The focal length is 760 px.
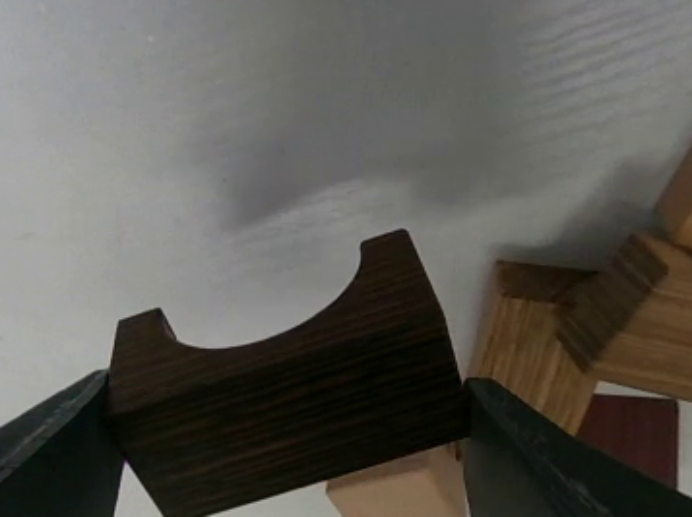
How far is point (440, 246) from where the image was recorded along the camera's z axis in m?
0.186

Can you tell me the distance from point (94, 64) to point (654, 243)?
0.411 feet

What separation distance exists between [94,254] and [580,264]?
123 millimetres

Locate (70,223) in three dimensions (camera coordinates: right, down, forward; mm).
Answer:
(-69, -9, 190)

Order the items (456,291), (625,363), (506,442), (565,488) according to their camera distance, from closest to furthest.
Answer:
(565,488), (506,442), (625,363), (456,291)

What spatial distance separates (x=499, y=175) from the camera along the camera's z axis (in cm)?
17.4

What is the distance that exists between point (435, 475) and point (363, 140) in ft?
0.285

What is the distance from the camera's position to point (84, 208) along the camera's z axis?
18.7 centimetres

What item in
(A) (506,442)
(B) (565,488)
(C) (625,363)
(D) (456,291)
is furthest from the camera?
(D) (456,291)

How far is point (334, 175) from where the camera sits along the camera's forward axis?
6.97 inches

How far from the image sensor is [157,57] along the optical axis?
0.536 feet

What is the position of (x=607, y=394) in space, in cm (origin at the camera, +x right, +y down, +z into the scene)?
(7.3, 3.8, 21.0)

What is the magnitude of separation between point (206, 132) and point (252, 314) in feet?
0.174

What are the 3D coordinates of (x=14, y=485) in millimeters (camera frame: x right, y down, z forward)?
(-41, 28, 91)

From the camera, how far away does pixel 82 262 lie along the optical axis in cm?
19.7

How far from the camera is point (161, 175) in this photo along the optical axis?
180mm

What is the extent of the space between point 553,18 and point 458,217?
4.9 centimetres

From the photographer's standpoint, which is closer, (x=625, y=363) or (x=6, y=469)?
(x=6, y=469)

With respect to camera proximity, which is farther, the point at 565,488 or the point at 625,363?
the point at 625,363

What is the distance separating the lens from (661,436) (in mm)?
210

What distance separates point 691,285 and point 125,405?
4.41 inches

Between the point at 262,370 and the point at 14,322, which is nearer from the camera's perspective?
the point at 262,370

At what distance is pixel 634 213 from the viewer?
0.177m
